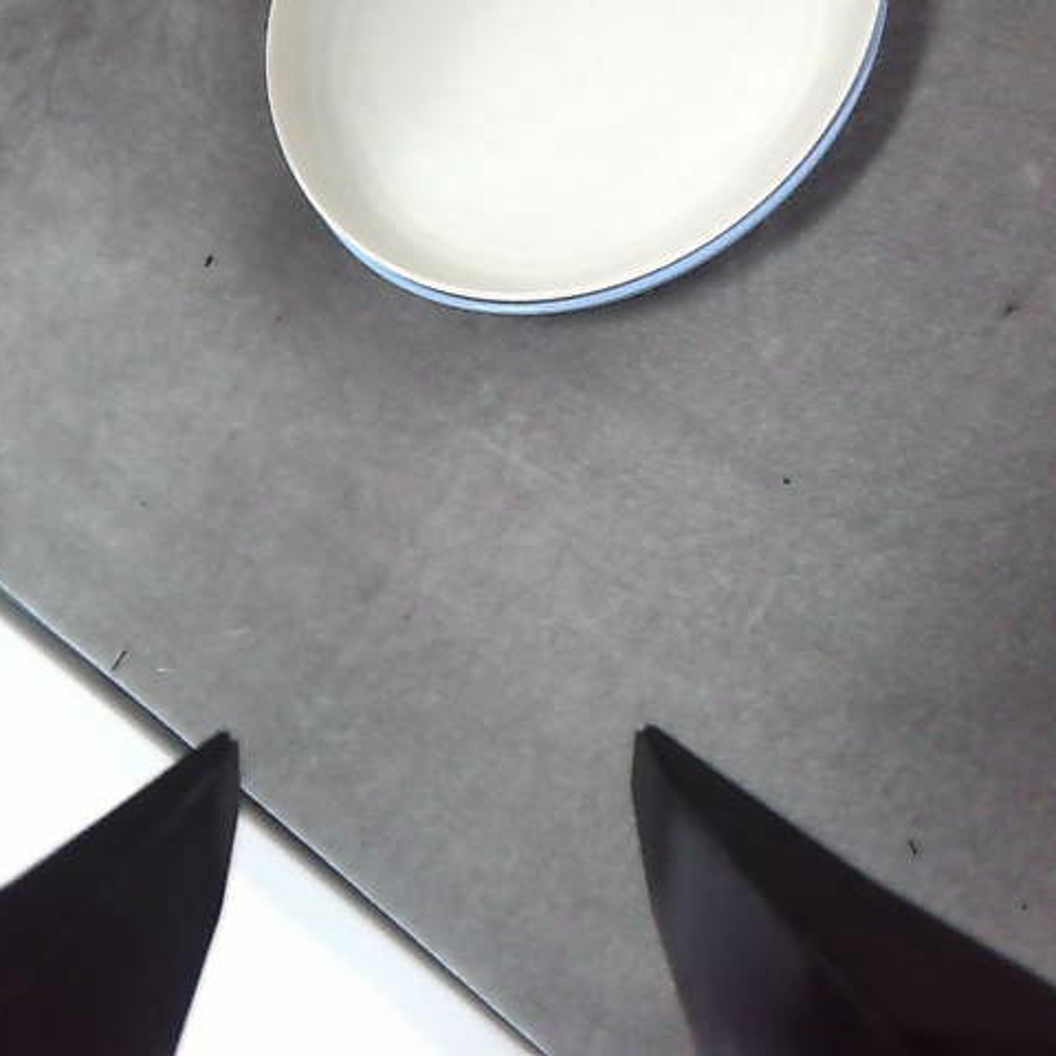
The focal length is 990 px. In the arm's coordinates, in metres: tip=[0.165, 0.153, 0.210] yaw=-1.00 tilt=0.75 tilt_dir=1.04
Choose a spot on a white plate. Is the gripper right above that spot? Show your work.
White plate: pixel (513, 155)
Where the gripper would land: (682, 795)
Gap right in the image ≈ -0.041 m
Gap up in the image ≈ 0.216 m
Image right, in the arm's axes = (cos(yaw), sin(yaw)) = (cos(-1.00), sin(-1.00)) = (0.540, -0.841)
Image up, in the arm's axes = (-sin(yaw), cos(yaw)) = (0.841, 0.540)
Move = gap right * image right + gap up * image up = -0.041 * (0.540, -0.841) + 0.216 * (0.841, 0.540) = (0.160, 0.151) m
New position = tip + move = (0.165, 0.153) + (0.160, 0.151) = (0.325, 0.304) m
Length of the move = sqrt(0.160^2 + 0.151^2) = 0.220 m
Lined up (within 0.02 m)? 0.220 >= 0.02, so no
